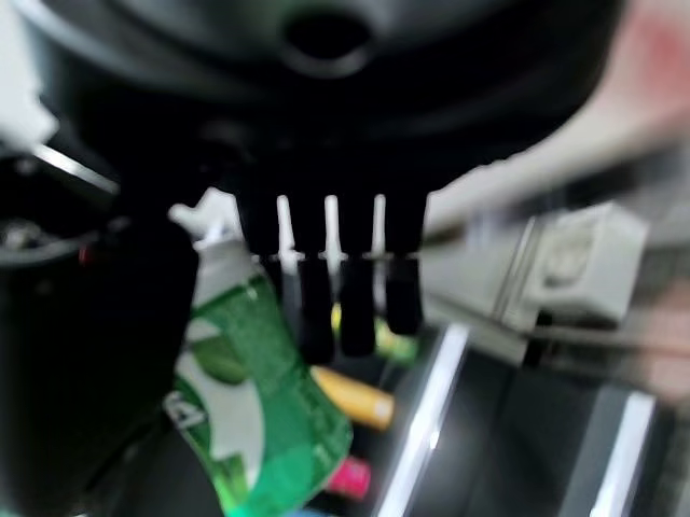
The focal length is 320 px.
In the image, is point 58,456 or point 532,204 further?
point 532,204

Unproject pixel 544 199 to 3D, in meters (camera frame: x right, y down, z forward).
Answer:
(0.133, -0.046, 0.216)

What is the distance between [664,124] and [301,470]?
8.47 inches

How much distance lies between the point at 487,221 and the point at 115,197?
0.266 meters

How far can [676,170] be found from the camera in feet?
0.548

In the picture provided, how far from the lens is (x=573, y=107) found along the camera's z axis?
0.188ft

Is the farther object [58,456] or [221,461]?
[221,461]

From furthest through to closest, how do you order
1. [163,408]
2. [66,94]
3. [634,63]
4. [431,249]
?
[431,249], [634,63], [163,408], [66,94]

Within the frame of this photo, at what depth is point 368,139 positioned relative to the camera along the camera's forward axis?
61 mm

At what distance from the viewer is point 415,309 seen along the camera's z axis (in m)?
0.106

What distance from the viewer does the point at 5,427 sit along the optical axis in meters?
0.054

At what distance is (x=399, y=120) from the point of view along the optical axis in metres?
0.057

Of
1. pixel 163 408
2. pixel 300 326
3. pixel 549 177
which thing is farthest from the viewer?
pixel 549 177

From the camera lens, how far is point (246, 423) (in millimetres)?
88

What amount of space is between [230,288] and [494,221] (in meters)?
0.239

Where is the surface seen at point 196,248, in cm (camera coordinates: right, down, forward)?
(-3.4, -0.5, 7.4)

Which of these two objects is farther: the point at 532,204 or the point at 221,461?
the point at 532,204

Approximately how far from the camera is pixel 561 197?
21.0 cm

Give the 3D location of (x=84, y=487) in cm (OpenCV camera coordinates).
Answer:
(-5.3, 4.5, 6.6)

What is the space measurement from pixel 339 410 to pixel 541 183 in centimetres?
19.5

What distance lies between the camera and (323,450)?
9.8cm

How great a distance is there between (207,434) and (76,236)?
5.8cm

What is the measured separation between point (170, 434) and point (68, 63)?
0.085 meters
